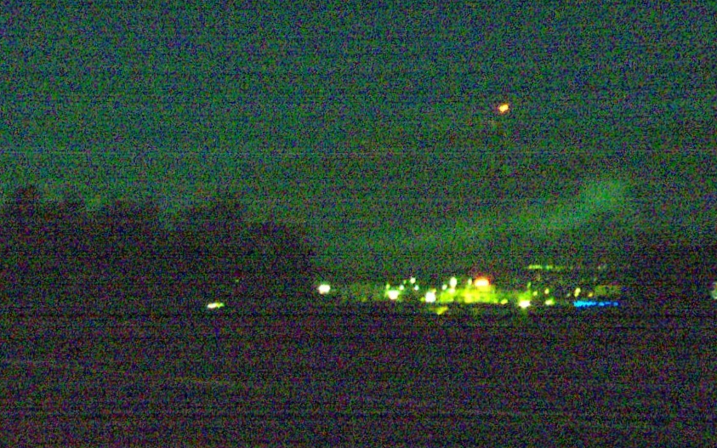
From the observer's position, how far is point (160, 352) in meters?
15.5

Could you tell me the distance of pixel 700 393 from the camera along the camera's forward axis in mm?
9942

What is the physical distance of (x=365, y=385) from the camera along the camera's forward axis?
1249 centimetres

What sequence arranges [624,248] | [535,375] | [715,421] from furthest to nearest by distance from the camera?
[624,248], [535,375], [715,421]

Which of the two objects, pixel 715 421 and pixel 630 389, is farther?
pixel 630 389

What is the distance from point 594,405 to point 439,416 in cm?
210

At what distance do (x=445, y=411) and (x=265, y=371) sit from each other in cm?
437

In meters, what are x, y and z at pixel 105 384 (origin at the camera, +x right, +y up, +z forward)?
(-3.98, -2.46, 12.94)

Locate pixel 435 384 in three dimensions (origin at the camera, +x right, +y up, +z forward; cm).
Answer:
(103, -217, 1183)

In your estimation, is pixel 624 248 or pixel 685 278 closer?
pixel 685 278

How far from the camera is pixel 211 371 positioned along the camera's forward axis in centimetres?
1446

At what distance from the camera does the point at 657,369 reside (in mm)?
10268

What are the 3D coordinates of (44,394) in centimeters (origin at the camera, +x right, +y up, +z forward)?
(-454, -238, 1179)

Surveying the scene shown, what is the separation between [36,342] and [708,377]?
1361 cm

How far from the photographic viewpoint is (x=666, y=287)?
35954 mm

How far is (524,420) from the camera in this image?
951 cm

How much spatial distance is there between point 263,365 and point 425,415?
474 cm

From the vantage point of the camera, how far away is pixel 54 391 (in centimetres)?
1214

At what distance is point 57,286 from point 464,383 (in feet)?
193

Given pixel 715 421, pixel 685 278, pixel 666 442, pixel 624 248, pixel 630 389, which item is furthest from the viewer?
pixel 624 248

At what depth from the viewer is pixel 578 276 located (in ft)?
145

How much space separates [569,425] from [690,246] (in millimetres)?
30564

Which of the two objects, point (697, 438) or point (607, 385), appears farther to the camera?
point (607, 385)
